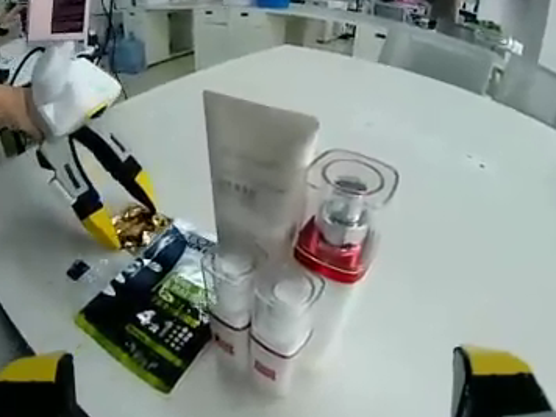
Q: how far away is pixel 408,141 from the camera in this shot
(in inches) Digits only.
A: 21.5
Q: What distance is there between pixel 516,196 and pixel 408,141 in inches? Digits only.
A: 8.5
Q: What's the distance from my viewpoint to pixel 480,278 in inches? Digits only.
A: 12.0
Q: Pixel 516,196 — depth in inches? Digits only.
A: 17.2
